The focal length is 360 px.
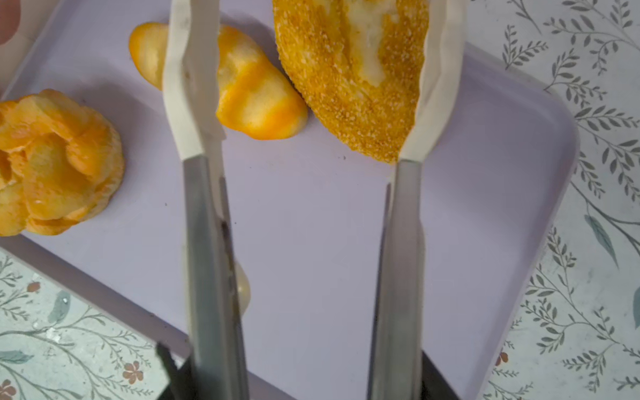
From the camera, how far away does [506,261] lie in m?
0.27

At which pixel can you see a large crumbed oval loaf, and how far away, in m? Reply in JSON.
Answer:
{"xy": [349, 34], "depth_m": 0.203}

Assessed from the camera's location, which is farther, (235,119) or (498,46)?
(498,46)

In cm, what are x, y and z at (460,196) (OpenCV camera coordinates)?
(10.2, -0.3, 26.6)

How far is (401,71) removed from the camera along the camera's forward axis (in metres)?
0.21

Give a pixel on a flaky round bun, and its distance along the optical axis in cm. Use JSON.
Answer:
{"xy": [44, 161], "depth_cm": 20.5}

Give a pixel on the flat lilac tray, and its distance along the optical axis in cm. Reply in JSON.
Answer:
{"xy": [328, 212], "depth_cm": 26.1}

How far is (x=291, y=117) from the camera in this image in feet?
0.77

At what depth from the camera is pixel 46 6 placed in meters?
0.24

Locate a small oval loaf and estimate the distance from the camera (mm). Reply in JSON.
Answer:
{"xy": [255, 89], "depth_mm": 228}

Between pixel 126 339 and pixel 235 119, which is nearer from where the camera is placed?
pixel 235 119

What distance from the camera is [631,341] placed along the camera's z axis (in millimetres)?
271

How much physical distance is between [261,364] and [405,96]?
0.19 metres

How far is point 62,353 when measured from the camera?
25.5 cm

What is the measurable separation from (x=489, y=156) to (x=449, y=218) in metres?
0.05

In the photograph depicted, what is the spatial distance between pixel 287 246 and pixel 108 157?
13.1 centimetres

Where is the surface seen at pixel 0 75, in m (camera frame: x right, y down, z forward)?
(-0.226, -0.083, 0.240)

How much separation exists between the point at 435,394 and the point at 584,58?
0.990ft

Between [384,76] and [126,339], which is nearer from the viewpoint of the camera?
[384,76]

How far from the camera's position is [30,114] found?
206 mm

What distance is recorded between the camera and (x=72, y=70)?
0.26m
